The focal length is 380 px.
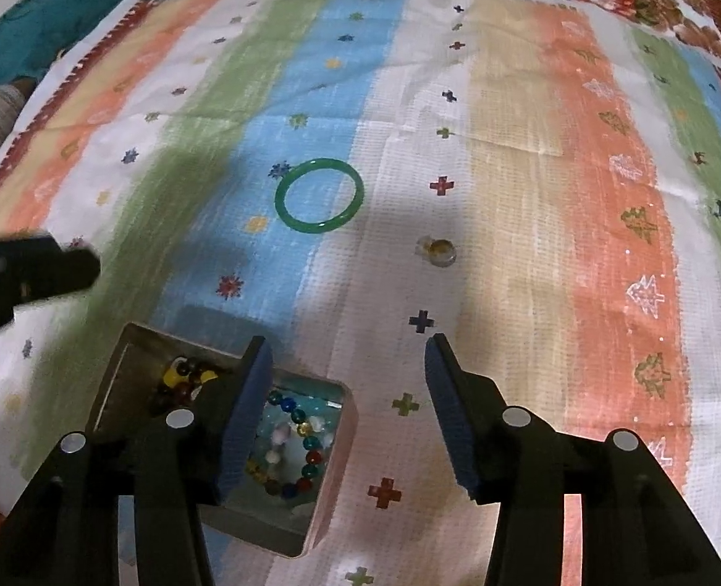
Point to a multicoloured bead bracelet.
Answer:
(295, 445)

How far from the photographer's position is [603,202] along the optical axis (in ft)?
0.918

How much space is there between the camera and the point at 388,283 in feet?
0.874

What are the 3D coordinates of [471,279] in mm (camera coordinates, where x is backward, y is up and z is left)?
(-262, 9, -79)

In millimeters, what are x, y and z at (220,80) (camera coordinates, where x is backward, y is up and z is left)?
(-384, 252, 170)

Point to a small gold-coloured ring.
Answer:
(437, 248)

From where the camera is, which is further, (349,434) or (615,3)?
(615,3)

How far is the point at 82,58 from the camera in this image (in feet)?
1.571

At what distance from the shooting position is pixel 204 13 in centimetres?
47.5

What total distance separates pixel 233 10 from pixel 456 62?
38.9 centimetres

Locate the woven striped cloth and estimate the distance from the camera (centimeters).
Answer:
(542,198), 28.4 centimeters

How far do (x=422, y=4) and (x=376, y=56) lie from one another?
0.166m

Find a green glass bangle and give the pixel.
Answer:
[319, 196]

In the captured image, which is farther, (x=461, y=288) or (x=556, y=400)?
(x=461, y=288)

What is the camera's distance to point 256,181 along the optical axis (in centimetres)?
31.5

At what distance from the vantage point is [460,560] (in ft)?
0.599

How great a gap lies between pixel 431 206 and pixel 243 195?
15.9 cm

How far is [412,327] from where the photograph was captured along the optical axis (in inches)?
9.92

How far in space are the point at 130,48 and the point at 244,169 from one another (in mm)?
440

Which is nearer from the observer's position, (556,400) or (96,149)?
(556,400)

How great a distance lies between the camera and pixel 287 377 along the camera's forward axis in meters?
0.208
